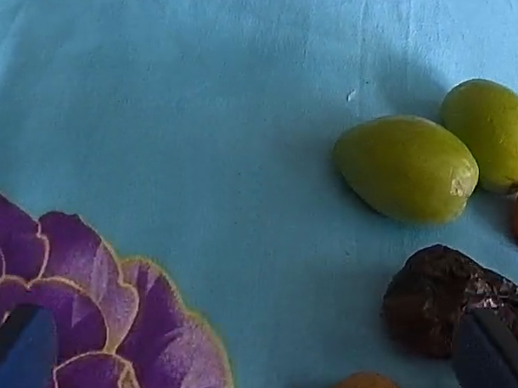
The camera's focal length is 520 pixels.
**If the picture loses rows of pixels from its top, does the dark wrinkled fruit at (x=441, y=283) outlast the green mango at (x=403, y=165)?
a. no
b. yes**
b

**If the robot was trying to centre the green mango, did its aim overshoot to the right?
a. no
b. yes**
a

